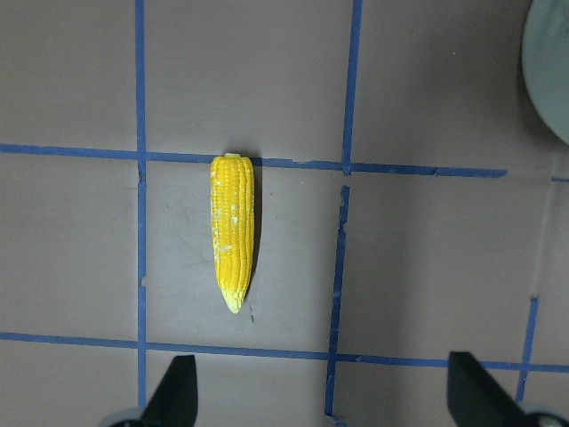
The left/right gap between the gripper fingers and the corn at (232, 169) measures 7.2 cm left.
Depth-wise, along the approach, the corn lies in front of the fingers by 30.0 cm.
Seen from the wrist camera, the corn sits off the gripper axis vertically, at 7.6 cm up.
